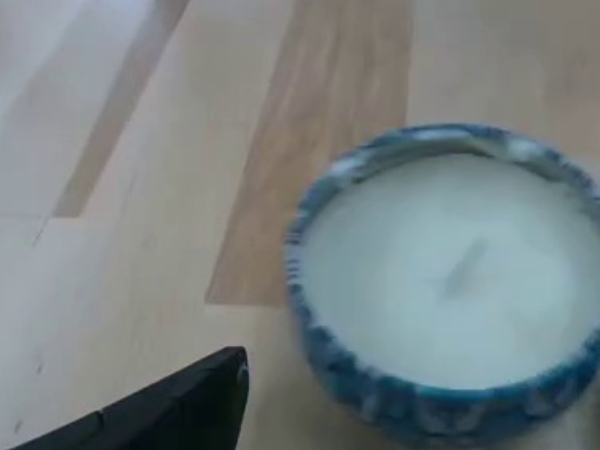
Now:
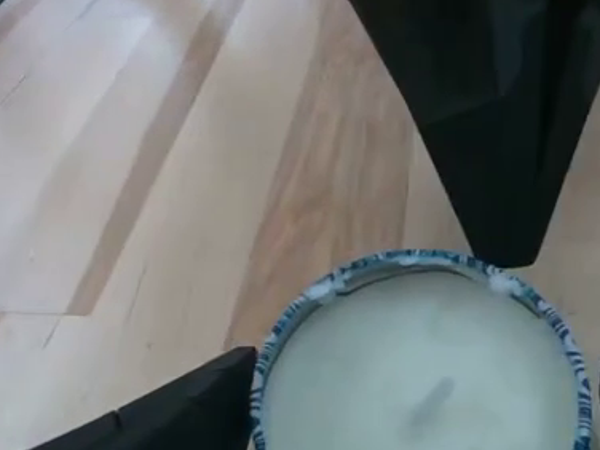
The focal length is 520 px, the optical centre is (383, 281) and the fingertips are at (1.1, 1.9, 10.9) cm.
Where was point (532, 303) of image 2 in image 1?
[551, 164]
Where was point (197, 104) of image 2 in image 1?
[181, 22]
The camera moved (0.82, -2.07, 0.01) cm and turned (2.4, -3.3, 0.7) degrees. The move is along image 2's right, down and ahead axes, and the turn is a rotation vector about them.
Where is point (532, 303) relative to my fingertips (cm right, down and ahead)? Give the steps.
In image 1: (551, 164)
Lens distortion: small
With the camera's turn undone = (551, 164) rotated by (-2.4, 3.3, -0.7) degrees = (582, 182)
Parallax in y = 182 - 303 = -121 px
Pixels from centre = 182 - 281 = -99 px
Depth = (focal length * move down - pixels from centre * move ahead) / parallax = (520 * (-2.07) - (-99) * 0.01) / (-121) = (-1076.4 - (-0.99)) / (-121) = -1075.41 / (-121) = 8.9 cm
Right of the camera = (x - centre x) * depth / focal length = (532 - 383) * 8.9 / 520 = 2.6 cm
Down from the camera = (y - centre y) * depth / focal length = (303 - 281) * 8.9 / 520 = 0.4 cm
From the fingertips = (right, down, depth) - fingertips = (2.6, 0.4, 8.9) - (1.1, 1.9, 10.9) = (1.5, -1.5, -2.0) cm
Between the fingers? no
